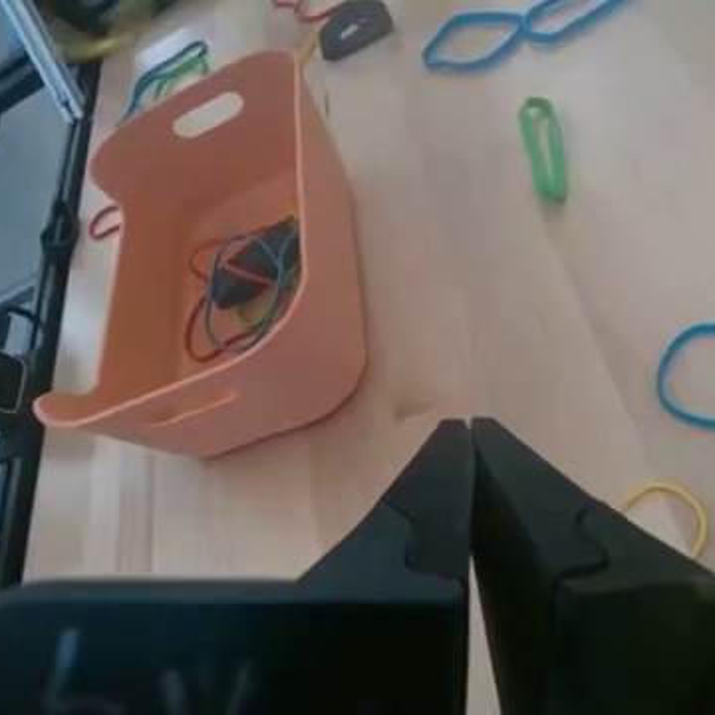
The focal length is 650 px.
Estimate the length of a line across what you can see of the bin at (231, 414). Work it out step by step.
Actual size ≈ 21.6 cm
Edges: (184, 453), (276, 50)
Size in pixels = sqrt((276 - 184)^2 + (453 - 50)^2) = 413 px
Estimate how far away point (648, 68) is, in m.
0.34
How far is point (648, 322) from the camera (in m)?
0.27
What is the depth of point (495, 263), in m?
0.32
